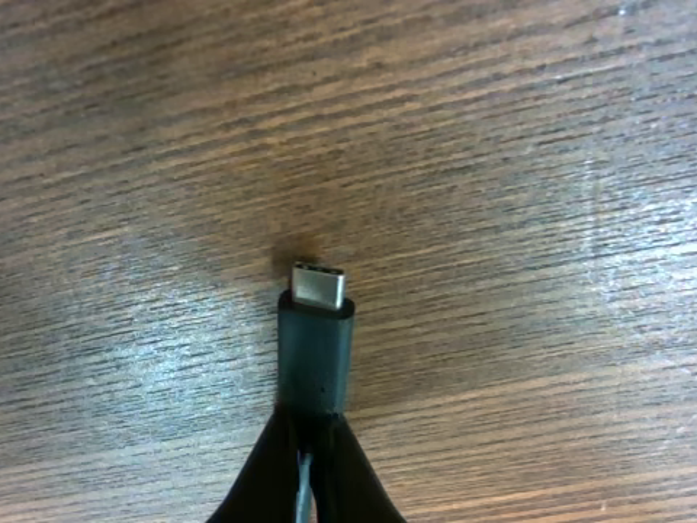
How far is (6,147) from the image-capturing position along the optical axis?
0.213 ft

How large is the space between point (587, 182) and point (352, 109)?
0.037m

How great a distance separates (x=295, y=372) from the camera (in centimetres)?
8.3

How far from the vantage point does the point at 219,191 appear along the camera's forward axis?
7.0cm

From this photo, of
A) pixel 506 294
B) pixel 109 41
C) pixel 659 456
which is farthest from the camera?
pixel 659 456

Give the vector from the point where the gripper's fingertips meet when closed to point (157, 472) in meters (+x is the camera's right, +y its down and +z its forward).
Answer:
(-0.034, 0.013, 0.007)

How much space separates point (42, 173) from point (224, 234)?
1.13 inches

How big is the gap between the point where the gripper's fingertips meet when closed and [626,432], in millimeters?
66

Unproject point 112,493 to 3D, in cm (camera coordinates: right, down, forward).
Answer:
(-5.5, 5.4, 10.5)

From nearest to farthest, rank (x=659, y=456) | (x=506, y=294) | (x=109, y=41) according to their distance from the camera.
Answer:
(x=109, y=41)
(x=506, y=294)
(x=659, y=456)

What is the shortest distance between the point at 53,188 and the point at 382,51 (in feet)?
0.173

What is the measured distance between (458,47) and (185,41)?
0.118 ft

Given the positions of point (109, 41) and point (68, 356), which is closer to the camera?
point (109, 41)

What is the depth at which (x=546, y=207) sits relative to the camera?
0.075 m

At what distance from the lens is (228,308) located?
3.19 inches

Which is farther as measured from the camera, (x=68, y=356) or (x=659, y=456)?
(x=659, y=456)

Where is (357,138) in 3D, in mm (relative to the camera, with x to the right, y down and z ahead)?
(1, -18, 68)

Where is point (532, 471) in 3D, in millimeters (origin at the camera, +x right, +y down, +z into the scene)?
(40, 46, 106)

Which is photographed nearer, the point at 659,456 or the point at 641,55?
the point at 641,55

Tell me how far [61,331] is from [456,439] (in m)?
0.081

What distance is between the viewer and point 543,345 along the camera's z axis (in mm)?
88

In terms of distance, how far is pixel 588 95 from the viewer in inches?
2.63

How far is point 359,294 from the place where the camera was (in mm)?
81

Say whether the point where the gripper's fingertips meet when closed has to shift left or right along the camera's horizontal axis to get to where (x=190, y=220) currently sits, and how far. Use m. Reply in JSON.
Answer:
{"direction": "left", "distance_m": 0.017}

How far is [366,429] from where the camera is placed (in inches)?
3.84
